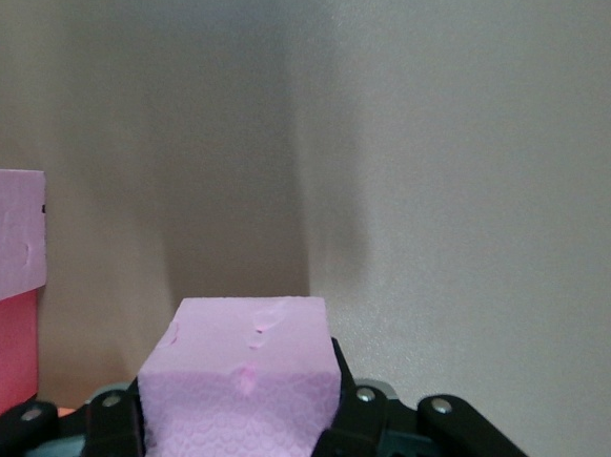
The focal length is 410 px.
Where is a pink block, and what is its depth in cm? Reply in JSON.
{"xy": [240, 377], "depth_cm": 11.0}
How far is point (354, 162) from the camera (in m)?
0.195
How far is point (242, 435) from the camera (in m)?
0.111
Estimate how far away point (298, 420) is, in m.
0.111
